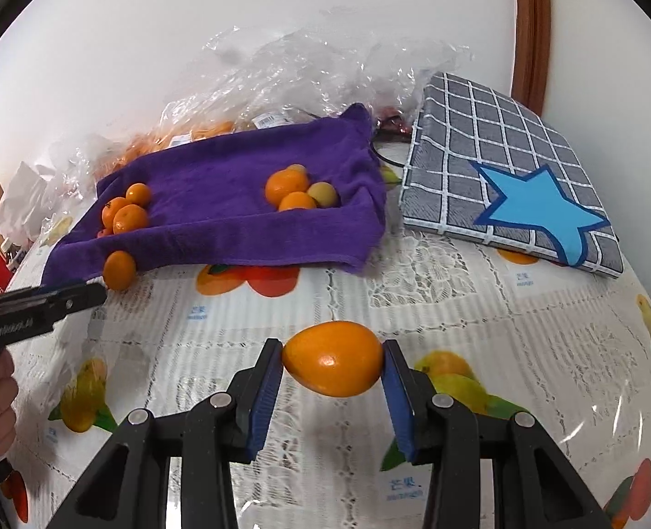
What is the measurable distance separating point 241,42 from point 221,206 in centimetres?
34.4

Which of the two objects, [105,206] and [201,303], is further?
[105,206]

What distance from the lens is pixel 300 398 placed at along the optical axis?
14.1 cm

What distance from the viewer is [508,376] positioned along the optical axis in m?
0.134

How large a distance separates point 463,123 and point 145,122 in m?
0.579

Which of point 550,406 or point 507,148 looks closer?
point 550,406

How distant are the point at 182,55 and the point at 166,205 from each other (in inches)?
13.34

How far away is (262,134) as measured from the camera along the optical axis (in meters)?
0.345

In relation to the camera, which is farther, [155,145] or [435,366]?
[155,145]

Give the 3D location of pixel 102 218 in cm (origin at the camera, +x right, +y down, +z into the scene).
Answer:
(-25.7, -5.6, 24.9)

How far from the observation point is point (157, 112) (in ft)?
1.438

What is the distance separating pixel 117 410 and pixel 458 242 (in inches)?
11.20

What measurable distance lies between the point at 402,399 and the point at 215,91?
50.9 cm

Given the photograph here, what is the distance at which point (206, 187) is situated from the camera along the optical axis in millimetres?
306

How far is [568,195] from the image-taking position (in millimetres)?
215

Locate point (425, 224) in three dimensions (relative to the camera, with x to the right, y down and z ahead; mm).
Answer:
(78, -32, 212)

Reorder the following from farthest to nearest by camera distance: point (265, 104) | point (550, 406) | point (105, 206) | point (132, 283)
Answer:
point (265, 104)
point (105, 206)
point (132, 283)
point (550, 406)

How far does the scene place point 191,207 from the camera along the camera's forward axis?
0.279 meters

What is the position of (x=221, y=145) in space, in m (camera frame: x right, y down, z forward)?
(-0.144, -0.165, 0.349)

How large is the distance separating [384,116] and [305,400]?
350mm

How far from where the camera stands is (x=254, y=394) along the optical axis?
0.260ft

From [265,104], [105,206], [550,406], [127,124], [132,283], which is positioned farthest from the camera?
[127,124]

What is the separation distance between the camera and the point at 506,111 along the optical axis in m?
0.298
